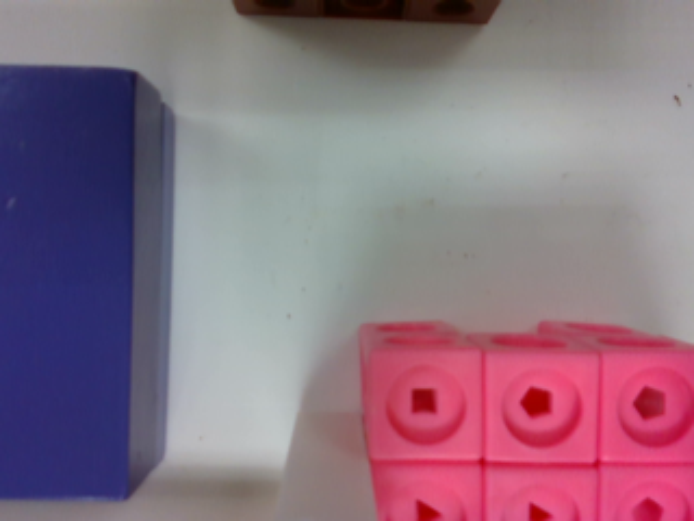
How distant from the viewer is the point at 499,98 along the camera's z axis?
0.150 metres

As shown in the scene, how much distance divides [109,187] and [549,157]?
0.308 feet

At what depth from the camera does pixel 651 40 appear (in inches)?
5.91

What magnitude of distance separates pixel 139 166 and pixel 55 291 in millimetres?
27

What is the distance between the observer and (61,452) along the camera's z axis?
0.395ft

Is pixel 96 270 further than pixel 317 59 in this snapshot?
No

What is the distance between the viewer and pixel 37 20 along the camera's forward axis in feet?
0.481

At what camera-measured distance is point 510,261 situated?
0.151 metres

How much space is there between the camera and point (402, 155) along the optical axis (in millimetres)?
150

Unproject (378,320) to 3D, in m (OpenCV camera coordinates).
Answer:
(0.007, 0.014, 0.151)

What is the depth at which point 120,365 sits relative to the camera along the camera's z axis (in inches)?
4.73

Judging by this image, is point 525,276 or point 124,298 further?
point 525,276

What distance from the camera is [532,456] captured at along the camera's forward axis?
11.3 cm

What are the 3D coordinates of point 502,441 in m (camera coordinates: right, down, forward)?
(0.026, 0.031, 0.113)

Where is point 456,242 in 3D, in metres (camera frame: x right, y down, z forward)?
(0.025, -0.004, 0.151)

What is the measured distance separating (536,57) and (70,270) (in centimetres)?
10.7

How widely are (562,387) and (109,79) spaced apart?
95mm

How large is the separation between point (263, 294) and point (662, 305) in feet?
0.297

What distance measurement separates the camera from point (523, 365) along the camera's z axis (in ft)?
0.369

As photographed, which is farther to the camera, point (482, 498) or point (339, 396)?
point (339, 396)
